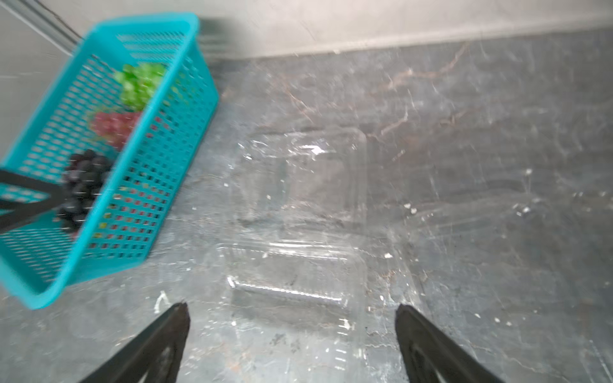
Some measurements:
The teal basket at 45,261 — how far ahead of the fingertips along the approach axis in mm? Reply in plain English.

Moving straight along its axis, the tool tip reaches the level of the teal basket at 45,261 after 136 mm.

In the left-right direction, how far is the teal basket at 45,261 from the fingers in mm? Reply in plain English.

Centering the tool tip on the teal basket at 45,261 calls for a sideways translation of 309 mm left.

